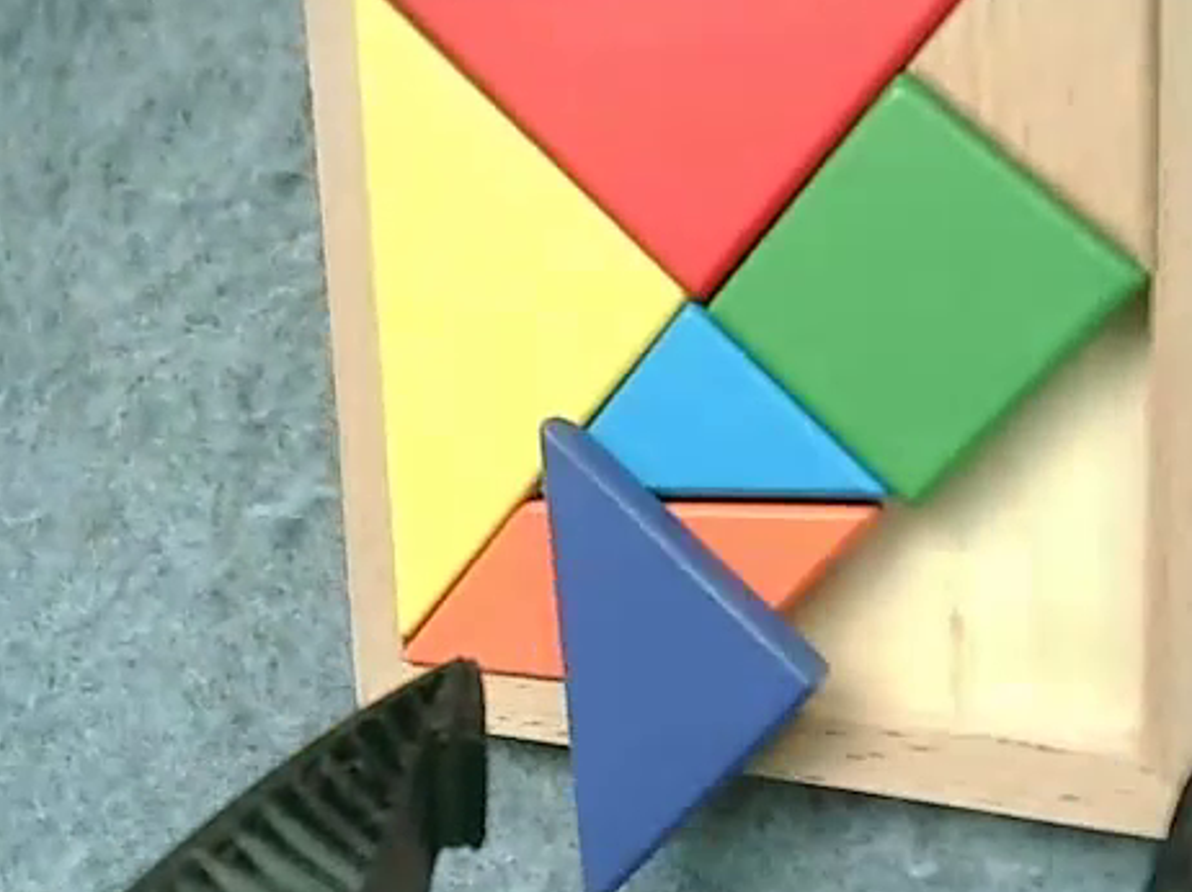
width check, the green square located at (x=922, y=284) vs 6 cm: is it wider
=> No.
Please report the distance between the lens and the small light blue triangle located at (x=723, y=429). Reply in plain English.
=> Somewhere near 14.6 cm.
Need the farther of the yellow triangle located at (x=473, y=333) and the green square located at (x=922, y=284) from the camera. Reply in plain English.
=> The yellow triangle lies farther out.
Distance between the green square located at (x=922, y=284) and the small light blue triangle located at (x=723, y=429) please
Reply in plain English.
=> It's about 2.9 cm.
